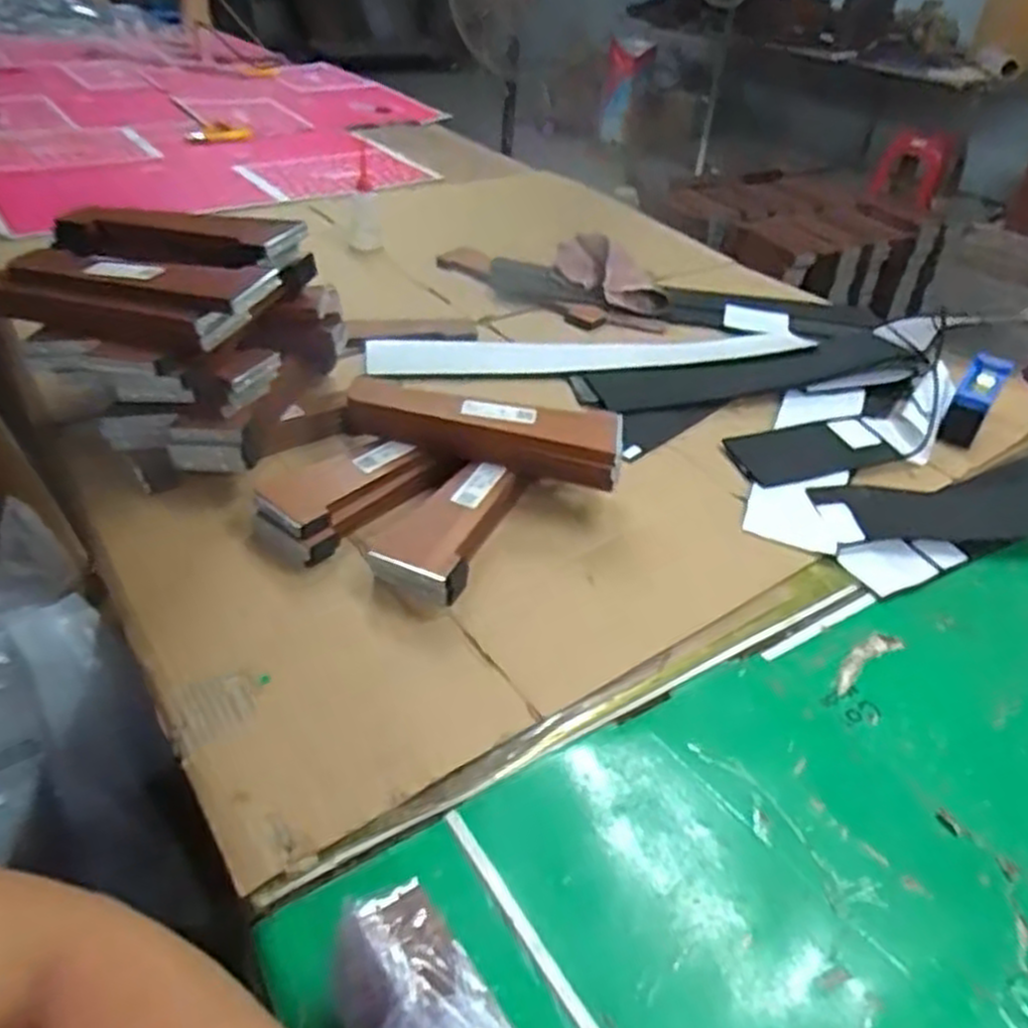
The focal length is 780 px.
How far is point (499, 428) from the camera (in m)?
0.839
